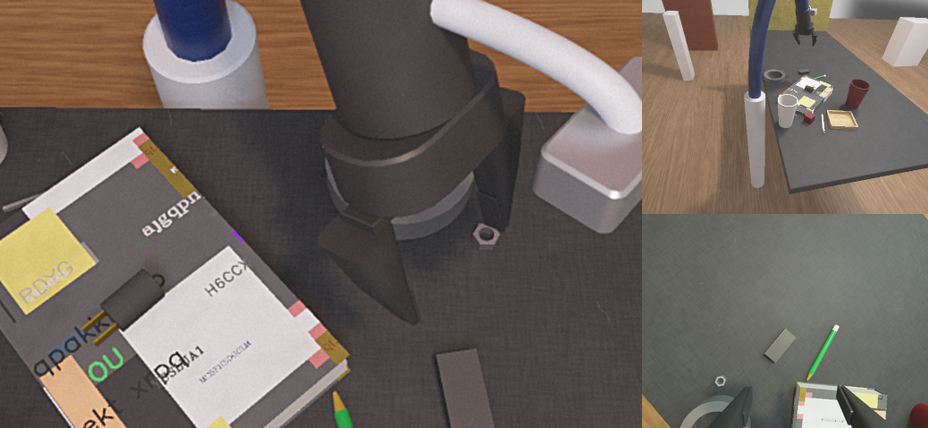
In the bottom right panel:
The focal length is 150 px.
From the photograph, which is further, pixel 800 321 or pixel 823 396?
pixel 800 321

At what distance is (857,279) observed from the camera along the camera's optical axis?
31.3 centimetres

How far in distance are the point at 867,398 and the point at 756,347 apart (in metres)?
0.216

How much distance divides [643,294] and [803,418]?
348mm

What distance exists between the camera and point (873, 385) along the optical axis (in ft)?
0.976

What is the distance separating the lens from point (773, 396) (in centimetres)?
27.3

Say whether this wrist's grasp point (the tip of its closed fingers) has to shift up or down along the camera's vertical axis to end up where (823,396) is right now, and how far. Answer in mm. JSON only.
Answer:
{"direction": "down", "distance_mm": 72}

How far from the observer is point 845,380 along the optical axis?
0.292 m

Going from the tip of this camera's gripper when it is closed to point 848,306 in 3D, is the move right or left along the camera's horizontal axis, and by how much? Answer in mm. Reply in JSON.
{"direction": "right", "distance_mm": 122}

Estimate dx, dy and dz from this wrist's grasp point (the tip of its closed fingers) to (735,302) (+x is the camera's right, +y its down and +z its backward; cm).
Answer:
(-10.0, -9.0, -16.2)

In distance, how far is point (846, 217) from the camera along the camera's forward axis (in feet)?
1.057

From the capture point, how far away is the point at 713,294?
0.905 ft

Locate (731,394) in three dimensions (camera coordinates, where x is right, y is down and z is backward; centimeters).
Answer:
(-9.5, 13.1, -26.5)

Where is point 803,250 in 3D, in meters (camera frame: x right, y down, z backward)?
(0.038, -0.144, -0.304)

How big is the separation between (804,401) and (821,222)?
1.154 ft

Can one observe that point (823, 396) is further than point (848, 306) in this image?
No

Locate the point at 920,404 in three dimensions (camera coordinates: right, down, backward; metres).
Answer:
(0.275, 0.169, -0.302)

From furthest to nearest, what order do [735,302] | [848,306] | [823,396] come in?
[848,306] → [735,302] → [823,396]

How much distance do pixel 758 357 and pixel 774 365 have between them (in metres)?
0.034

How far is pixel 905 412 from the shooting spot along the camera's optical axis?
30.1 cm

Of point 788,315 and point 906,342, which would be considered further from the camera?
point 906,342

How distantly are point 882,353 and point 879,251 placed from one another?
0.218 m

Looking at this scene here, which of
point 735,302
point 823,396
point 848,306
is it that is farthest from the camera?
point 848,306

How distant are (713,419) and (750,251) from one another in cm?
31.5

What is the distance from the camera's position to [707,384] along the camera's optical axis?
0.859 feet

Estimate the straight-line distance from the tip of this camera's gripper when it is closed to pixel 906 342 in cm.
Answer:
31.8

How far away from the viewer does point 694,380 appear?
260 millimetres
